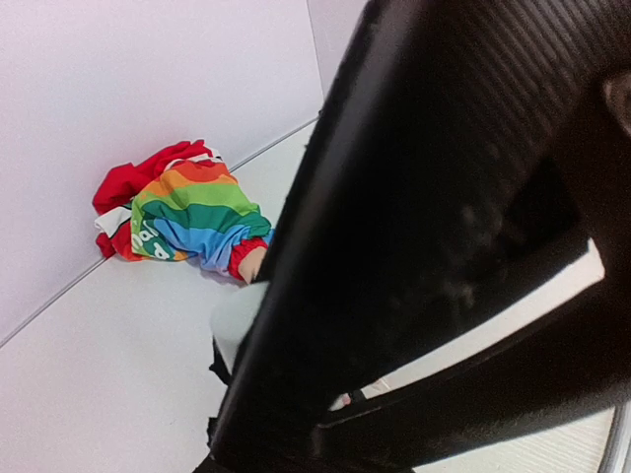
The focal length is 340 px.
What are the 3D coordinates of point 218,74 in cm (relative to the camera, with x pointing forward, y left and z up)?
(62.4, 18.2, 32.1)

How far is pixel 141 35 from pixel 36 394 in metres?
0.593

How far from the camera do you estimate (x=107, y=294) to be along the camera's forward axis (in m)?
0.447

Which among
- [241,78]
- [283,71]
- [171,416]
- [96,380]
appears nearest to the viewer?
[171,416]

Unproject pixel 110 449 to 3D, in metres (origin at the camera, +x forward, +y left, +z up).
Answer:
(0.255, 0.203, -0.227)

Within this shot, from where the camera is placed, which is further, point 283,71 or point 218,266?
point 283,71

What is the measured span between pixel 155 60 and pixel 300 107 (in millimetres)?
408

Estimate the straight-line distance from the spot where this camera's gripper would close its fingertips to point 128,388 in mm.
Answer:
326

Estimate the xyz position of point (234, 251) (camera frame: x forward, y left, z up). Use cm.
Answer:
(39.3, 8.7, -2.5)

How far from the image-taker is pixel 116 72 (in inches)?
18.53

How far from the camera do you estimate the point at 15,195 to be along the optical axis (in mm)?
401

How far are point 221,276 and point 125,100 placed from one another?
0.362 metres

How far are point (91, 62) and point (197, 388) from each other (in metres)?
0.520

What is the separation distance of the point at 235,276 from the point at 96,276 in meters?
0.281

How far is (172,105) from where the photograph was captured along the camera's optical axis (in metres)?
0.576

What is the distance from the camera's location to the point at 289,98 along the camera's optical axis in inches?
31.21

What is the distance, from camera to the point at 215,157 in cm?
63.6

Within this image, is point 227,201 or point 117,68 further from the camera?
point 117,68

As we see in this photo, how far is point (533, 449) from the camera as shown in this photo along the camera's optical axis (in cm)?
19.3

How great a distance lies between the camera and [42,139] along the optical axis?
41.3 cm

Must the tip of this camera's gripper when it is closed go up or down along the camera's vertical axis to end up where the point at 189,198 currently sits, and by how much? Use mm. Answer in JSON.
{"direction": "up", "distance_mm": 95}

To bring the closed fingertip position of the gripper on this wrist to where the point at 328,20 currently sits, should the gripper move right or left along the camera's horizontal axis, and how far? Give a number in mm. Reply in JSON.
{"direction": "right", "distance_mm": 54}

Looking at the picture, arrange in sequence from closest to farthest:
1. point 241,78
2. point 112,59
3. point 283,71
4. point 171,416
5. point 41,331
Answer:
point 171,416 → point 41,331 → point 112,59 → point 241,78 → point 283,71

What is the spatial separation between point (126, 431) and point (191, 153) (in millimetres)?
454

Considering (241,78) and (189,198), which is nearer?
(189,198)

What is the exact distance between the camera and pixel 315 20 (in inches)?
29.12

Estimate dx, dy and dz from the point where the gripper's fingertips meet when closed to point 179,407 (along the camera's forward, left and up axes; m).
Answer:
(0.199, 0.129, -0.128)
